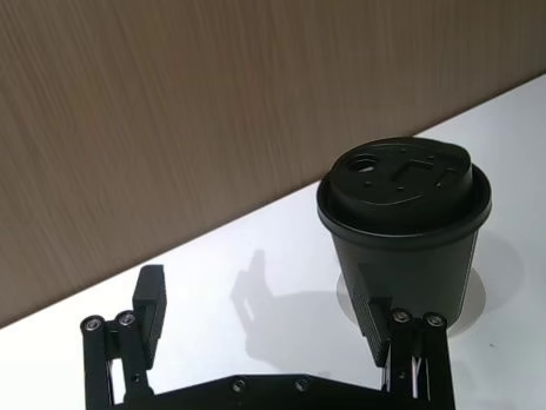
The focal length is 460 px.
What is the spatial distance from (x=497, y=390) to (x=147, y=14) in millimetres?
318

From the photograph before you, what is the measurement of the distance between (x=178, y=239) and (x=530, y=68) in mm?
460

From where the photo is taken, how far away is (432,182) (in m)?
0.233

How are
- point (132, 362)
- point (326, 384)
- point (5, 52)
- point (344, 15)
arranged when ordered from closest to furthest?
point (326, 384)
point (132, 362)
point (5, 52)
point (344, 15)

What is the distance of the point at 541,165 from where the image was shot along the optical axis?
0.415 m

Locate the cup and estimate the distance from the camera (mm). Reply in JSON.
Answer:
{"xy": [404, 223], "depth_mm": 224}

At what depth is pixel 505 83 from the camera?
1.796 feet

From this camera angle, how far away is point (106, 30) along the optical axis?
31.0cm

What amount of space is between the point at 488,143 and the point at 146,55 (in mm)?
330

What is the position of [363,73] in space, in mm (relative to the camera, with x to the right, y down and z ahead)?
(85, -124, 438)

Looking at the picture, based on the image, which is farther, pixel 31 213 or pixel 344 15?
pixel 344 15

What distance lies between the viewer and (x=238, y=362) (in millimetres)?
299

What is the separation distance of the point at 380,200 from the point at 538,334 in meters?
0.135

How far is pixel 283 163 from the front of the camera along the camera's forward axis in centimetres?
43.5

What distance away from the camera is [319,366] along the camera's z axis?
288mm

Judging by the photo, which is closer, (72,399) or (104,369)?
(104,369)

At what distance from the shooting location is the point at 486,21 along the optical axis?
489mm

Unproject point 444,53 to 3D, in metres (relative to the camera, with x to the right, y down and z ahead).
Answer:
(0.176, -0.156, 0.479)
